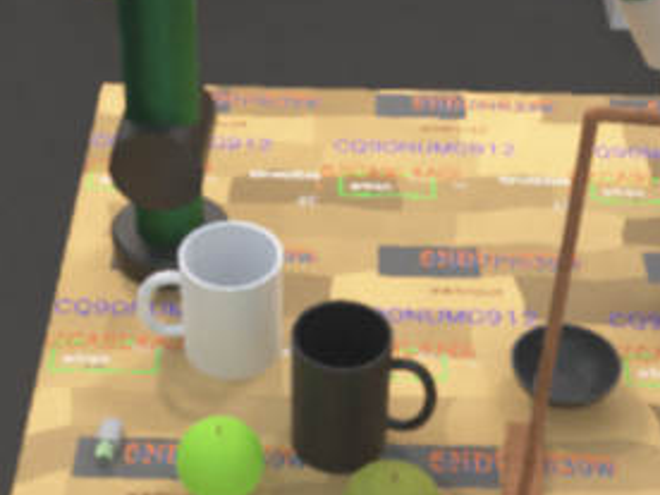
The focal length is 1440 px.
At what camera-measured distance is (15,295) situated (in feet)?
8.469

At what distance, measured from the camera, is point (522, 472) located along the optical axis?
1.056 meters

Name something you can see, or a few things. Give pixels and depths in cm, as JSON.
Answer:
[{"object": "bowl", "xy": [575, 371], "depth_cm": 119.4}, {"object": "mug", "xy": [225, 316], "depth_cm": 113.7}]

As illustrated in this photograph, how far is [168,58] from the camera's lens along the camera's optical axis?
3.705 ft

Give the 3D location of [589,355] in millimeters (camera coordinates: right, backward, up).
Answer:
(215, -1194, -89)

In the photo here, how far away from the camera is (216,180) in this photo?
138.2cm

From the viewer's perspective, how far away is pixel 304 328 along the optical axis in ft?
3.573

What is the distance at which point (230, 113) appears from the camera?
146.5 centimetres

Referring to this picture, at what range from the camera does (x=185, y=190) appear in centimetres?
119.4

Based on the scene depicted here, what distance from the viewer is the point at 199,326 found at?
1155 mm
